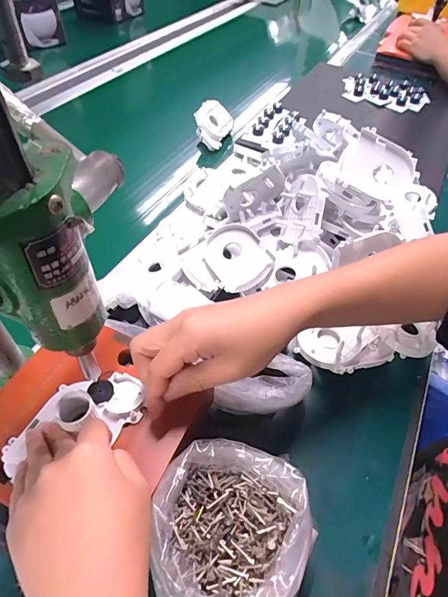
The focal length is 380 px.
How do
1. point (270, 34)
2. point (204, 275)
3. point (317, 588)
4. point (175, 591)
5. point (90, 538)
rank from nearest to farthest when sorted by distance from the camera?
point (90, 538) < point (175, 591) < point (317, 588) < point (204, 275) < point (270, 34)

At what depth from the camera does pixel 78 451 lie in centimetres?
21.1

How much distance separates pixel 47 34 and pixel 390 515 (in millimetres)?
1197

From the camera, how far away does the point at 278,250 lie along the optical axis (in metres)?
0.482

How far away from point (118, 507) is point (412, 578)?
18.2 centimetres

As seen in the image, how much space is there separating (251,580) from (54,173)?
0.253m

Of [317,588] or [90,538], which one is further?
[317,588]

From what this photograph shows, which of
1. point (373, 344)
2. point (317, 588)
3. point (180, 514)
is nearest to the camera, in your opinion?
point (180, 514)

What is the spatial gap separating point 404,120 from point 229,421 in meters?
0.780

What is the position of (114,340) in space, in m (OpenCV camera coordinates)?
(-0.098, 0.038, 0.341)

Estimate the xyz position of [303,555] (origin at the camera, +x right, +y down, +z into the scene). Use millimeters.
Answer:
(47, 154, 227)

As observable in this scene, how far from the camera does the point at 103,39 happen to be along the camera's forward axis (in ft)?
3.847

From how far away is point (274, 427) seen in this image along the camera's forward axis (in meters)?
0.363

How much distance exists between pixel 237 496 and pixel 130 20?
132.7cm

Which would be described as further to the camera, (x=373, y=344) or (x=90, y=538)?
(x=373, y=344)

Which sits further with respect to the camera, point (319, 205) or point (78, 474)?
point (319, 205)

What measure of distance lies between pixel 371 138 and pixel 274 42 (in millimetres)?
1450

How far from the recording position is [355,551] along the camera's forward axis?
0.306m

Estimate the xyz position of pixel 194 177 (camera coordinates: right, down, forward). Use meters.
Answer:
(-0.045, -0.186, 0.588)

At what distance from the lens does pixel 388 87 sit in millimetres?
834

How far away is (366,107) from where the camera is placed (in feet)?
2.707

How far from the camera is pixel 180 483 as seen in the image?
262 millimetres

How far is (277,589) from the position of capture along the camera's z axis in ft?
0.716
